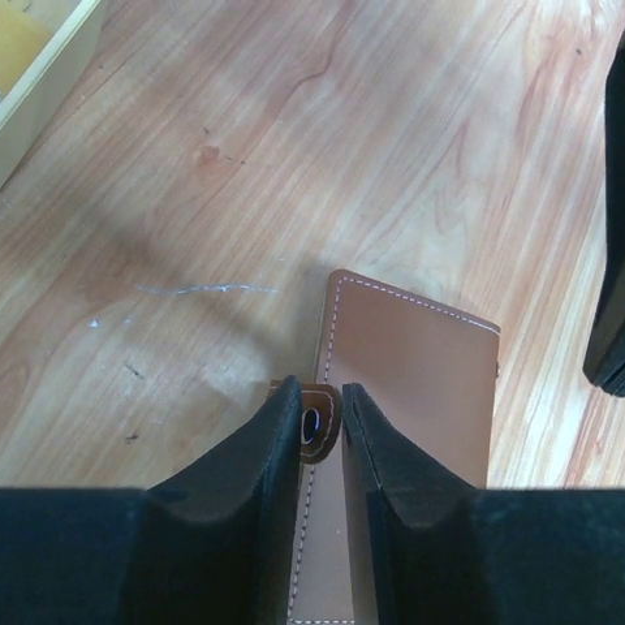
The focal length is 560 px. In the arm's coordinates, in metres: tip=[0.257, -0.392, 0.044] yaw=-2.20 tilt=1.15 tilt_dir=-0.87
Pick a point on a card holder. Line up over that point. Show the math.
Card holder: at (408, 345)
Where the gripper would land: (312, 389)
Error right in the image ≈ 0.040 m
Error up in the image ≈ 0.017 m
Image right, in the arm's axes = (cos(yaw), sin(yaw)) = (cos(-2.20), sin(-2.20)) = (-0.589, -0.808)
Image up, in the arm's axes = (-sin(yaw), cos(yaw)) = (0.808, -0.589)
Move = error right × image right + error up × image up = 0.040 × (-0.589, -0.808) + 0.017 × (0.808, -0.589) = (-0.010, -0.042) m
New position = tip + move = (0.257, -0.392) + (-0.010, -0.042) = (0.247, -0.434) m
Distance to move = √((-0.010)² + (-0.042)²) = 0.043 m
Already lined up (within 0.02 m)? 0.043 ≥ 0.02, so no
